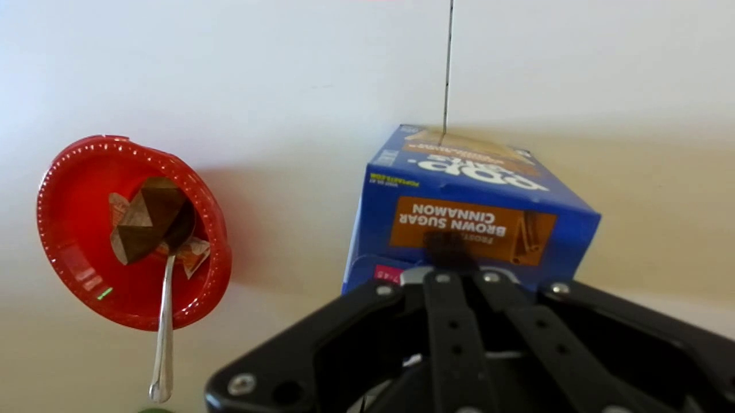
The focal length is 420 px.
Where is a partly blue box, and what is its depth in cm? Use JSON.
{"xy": [450, 182], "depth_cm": 15.3}
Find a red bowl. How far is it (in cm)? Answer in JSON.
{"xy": [103, 165], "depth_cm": 31.0}
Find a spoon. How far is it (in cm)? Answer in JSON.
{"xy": [180, 231], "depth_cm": 33.5}
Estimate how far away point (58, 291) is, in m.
0.39
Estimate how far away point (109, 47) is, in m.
0.31
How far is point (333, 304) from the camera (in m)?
0.11
